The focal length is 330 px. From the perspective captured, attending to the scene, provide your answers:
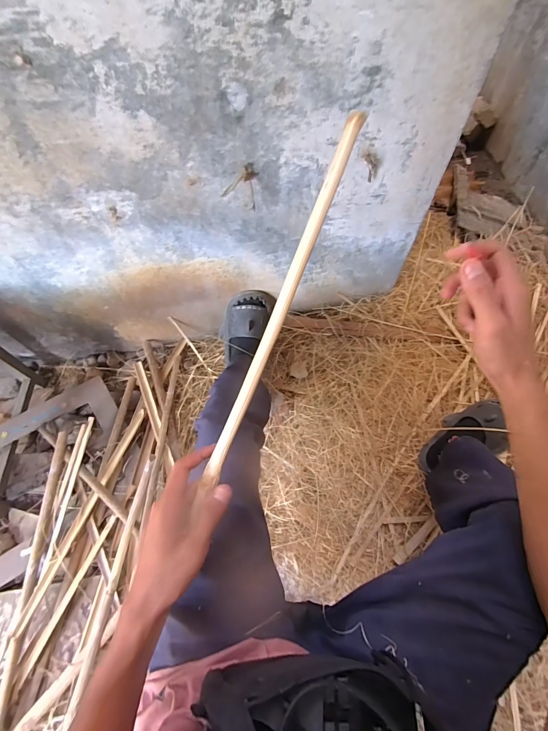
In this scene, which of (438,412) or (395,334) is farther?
(395,334)

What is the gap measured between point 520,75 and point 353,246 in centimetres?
109.7

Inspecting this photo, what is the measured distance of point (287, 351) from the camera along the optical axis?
3.380 feet

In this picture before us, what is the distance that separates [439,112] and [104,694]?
3.054 feet

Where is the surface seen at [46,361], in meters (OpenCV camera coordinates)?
(-0.744, -0.013, 1.093)

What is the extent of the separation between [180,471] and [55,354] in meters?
0.934

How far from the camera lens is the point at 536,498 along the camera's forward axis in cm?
33.2

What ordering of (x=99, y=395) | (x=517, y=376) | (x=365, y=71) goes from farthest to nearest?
(x=99, y=395) > (x=365, y=71) > (x=517, y=376)

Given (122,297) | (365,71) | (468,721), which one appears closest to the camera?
(468,721)

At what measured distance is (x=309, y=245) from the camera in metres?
0.365

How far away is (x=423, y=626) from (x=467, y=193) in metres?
1.396

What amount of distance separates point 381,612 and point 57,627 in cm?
75.7

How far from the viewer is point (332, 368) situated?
3.282 ft

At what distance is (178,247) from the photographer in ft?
2.536

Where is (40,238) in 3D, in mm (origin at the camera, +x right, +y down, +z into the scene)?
(-485, -264, 693)

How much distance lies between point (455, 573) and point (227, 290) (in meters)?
0.824

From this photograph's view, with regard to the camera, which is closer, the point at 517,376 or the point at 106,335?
the point at 517,376

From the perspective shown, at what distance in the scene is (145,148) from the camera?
0.575 metres

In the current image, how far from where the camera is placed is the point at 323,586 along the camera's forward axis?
77.6 cm

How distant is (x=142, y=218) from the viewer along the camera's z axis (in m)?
0.690

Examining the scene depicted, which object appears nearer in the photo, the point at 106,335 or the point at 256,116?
the point at 256,116

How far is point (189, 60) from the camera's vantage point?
47.6 centimetres

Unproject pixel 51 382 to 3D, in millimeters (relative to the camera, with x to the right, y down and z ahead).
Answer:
(-730, 58, 1096)
